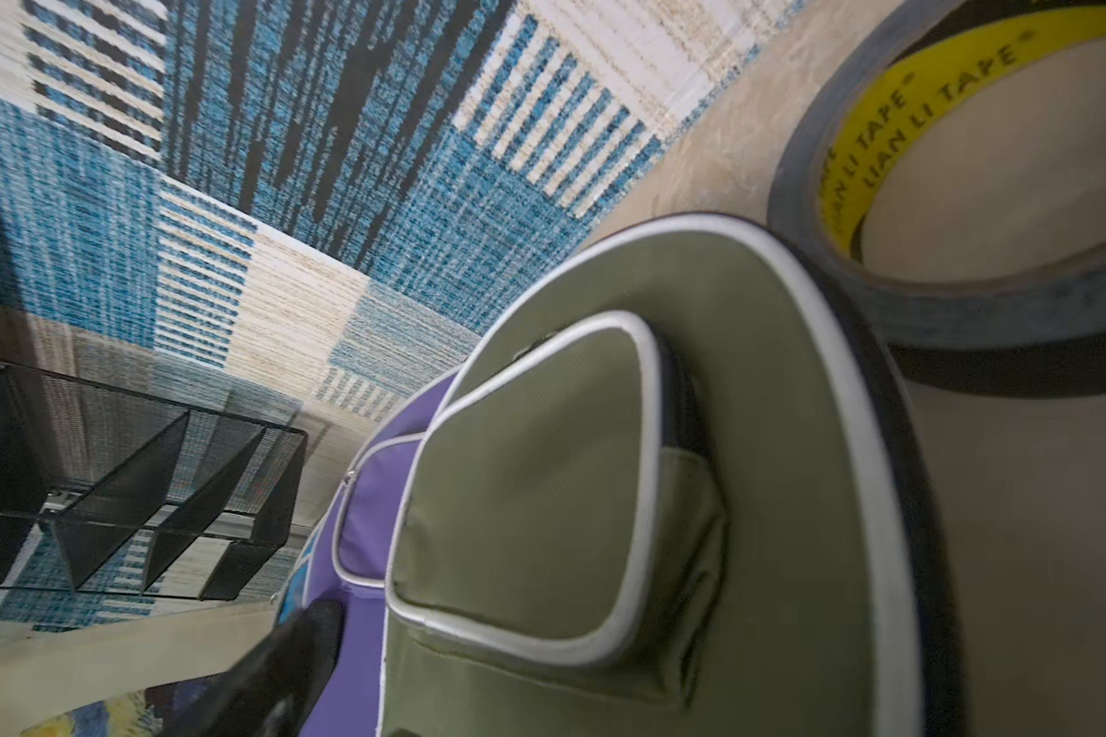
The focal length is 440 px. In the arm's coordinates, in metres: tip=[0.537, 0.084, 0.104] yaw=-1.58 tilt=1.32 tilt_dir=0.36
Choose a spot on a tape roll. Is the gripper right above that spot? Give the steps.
Tape roll: pixel (986, 203)
Going straight down, the gripper lands at: (748, 671)
Error right in the image ≈ 0.105 m
Error up in the image ≈ 0.093 m
Image right, in the arm's axes = (cos(yaw), sin(yaw)) = (cos(-1.58), sin(-1.58)) = (-0.009, -1.000)
Image up, in the arm's axes = (-sin(yaw), cos(yaw)) = (1.000, -0.009)
Move = error right × image right + error up × image up = 0.105 × (-0.009, -1.000) + 0.093 × (1.000, -0.009) = (0.092, -0.106) m
Goal = tip + move = (0.537, 0.084) + (0.092, -0.106) = (0.629, -0.022) m
Distance to move = √(0.092² + (-0.106)²) = 0.140 m
Lined up (within 0.02 m)? 0.140 ≥ 0.02, so no
